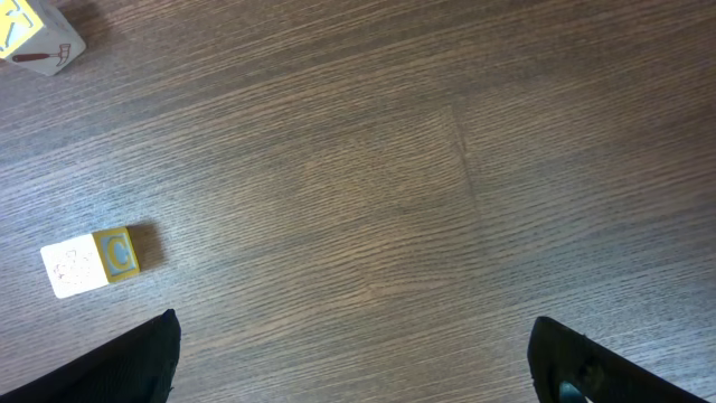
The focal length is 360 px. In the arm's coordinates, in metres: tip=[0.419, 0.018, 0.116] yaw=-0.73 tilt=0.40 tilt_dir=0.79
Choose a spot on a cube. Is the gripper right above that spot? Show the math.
Cube: pixel (91, 261)
Where the gripper would land: (351, 252)
Offset right in the image: about -0.140 m
Offset up in the image: about -0.001 m
Image right, in the arm's axes = (cos(yaw), sin(yaw)) = (cos(-0.73), sin(-0.73)) = (0.745, -0.667)
Image up, in the arm's axes = (-sin(yaw), cos(yaw)) = (0.667, 0.745)
Move = offset right * image right + offset up * image up = -0.140 * (0.745, -0.667) + (-0.001) * (0.667, 0.745) = (-0.105, 0.093) m
Target = tip + move = (0.419, 0.018) + (-0.105, 0.093) = (0.314, 0.111) m
Distance to move = sqrt((-0.105)^2 + 0.093^2) = 0.140 m
Lined up (within 0.02 m)? 0.140 >= 0.02, so no
